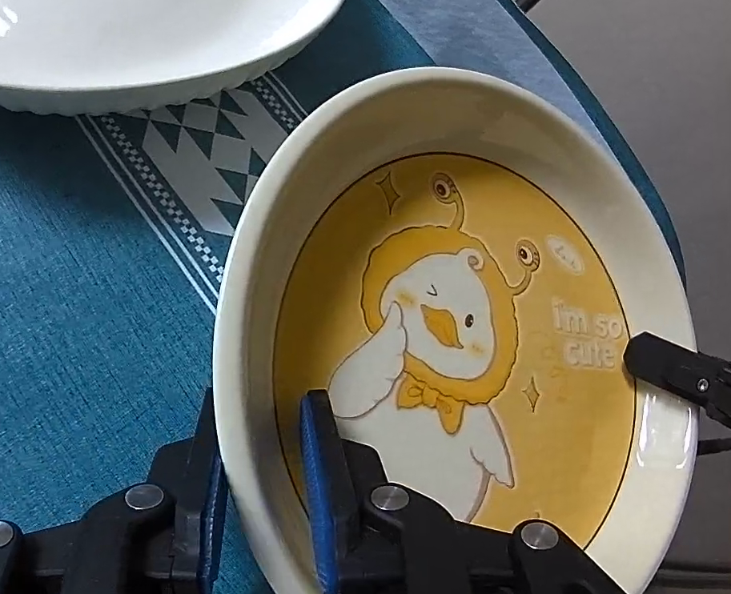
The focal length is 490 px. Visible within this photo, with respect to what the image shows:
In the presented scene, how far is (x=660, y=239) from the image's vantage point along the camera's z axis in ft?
0.578

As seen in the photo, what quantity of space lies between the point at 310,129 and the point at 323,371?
0.209 ft

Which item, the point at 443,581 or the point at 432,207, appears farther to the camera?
the point at 432,207

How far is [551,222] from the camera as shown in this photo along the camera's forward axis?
0.180m

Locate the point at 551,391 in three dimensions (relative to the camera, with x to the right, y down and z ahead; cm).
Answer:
(6.6, 3.2, 16.1)

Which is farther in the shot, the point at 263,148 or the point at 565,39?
the point at 565,39

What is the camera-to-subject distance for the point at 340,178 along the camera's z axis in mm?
141

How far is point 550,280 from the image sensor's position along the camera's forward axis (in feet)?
0.572

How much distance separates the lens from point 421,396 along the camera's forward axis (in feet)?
0.464

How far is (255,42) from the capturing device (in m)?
0.150

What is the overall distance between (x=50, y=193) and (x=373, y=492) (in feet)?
0.354

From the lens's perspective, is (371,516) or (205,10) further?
(205,10)

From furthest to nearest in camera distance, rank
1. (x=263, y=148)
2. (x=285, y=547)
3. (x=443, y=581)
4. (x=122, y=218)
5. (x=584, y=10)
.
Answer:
1. (x=584, y=10)
2. (x=263, y=148)
3. (x=122, y=218)
4. (x=285, y=547)
5. (x=443, y=581)

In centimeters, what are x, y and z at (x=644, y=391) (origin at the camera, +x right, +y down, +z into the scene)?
(11.6, 3.8, 17.5)

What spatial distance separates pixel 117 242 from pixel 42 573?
84mm

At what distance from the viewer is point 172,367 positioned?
0.375 ft

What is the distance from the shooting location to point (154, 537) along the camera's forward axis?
6.8cm

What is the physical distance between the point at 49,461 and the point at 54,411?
0.012 metres

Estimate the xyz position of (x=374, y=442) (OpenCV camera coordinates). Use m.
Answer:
(0.003, 0.039, 0.131)

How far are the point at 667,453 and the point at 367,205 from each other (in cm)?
15.1

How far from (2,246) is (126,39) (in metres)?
0.082

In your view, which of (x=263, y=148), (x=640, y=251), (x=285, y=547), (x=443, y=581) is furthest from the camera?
(x=640, y=251)

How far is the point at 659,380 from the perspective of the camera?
167 mm
